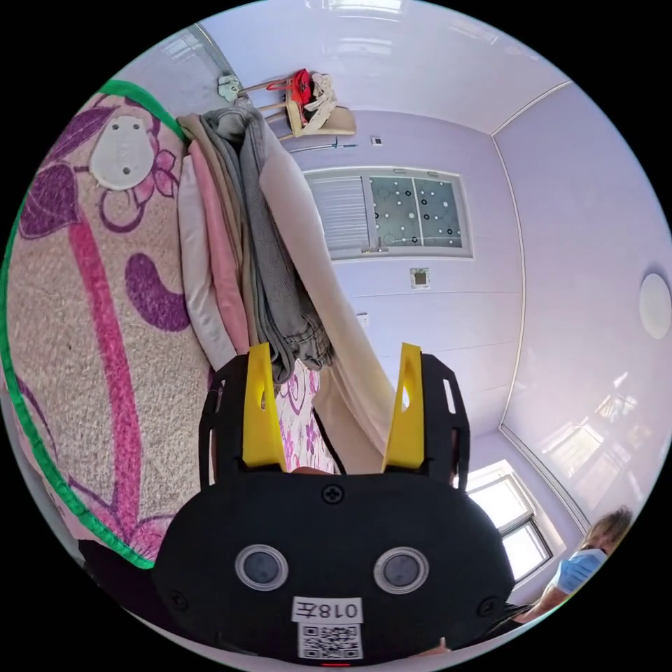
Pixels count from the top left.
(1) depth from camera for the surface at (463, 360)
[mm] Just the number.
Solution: 1780
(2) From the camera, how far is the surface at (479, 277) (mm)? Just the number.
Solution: 1568
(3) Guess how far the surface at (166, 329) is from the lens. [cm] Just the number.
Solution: 13
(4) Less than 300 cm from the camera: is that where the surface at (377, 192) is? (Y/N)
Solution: Y
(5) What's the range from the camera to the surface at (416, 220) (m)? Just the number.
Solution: 1.47
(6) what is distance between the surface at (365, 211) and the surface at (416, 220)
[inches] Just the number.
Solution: 18
